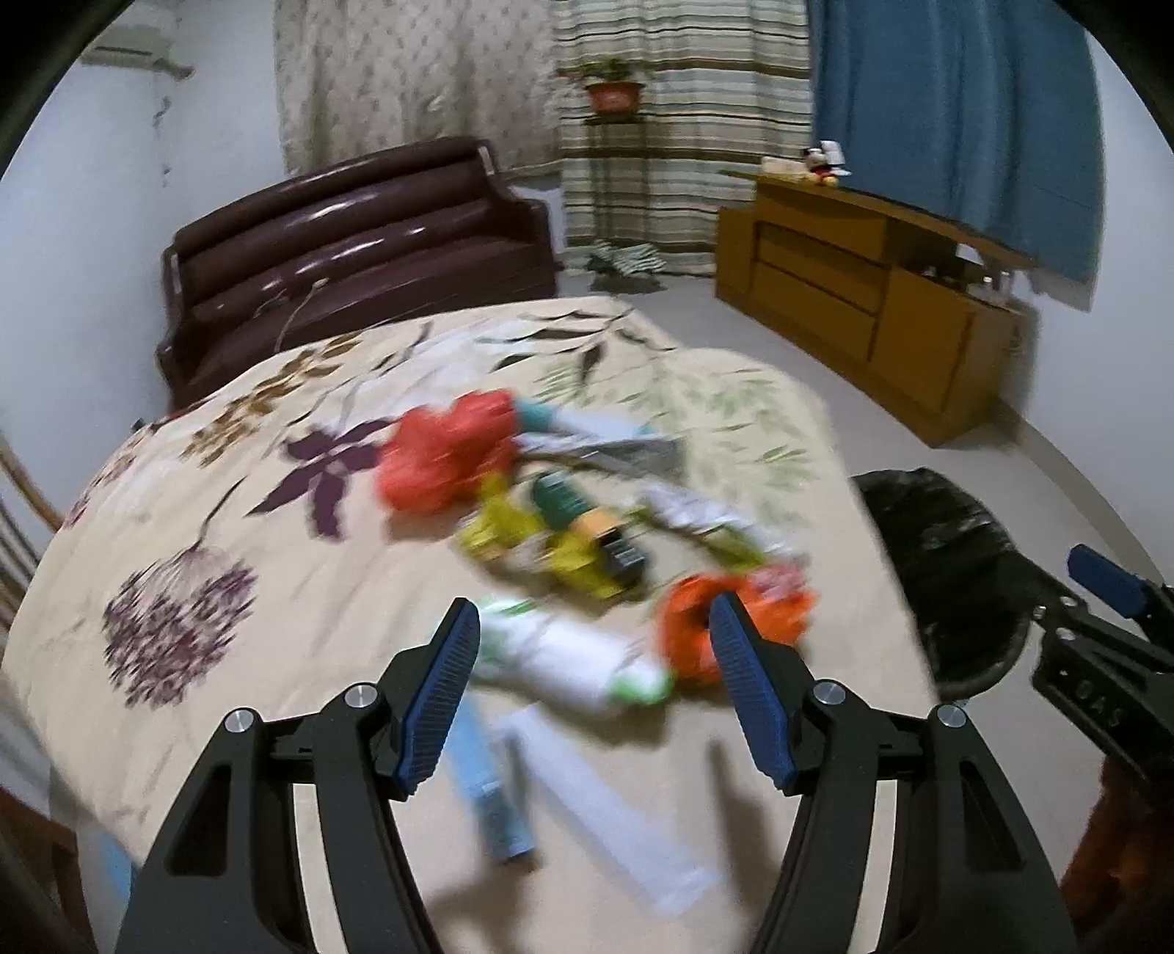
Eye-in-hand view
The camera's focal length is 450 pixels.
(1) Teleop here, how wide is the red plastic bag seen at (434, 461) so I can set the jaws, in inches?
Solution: 1.9 inches.
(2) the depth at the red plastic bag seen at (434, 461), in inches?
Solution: 8.4 inches.
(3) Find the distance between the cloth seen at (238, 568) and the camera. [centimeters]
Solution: 20.4 centimeters.
